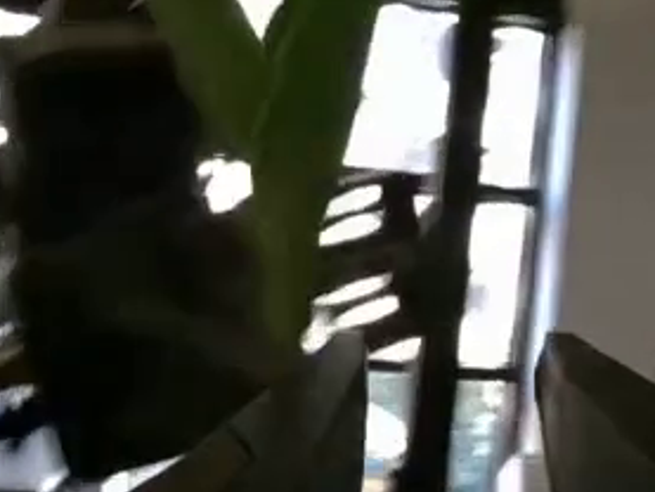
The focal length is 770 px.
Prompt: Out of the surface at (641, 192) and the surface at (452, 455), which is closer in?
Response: The surface at (452, 455).

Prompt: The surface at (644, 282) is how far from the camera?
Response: Approximately 8.5 feet.

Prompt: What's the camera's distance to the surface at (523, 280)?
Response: Approximately 9.2 feet.

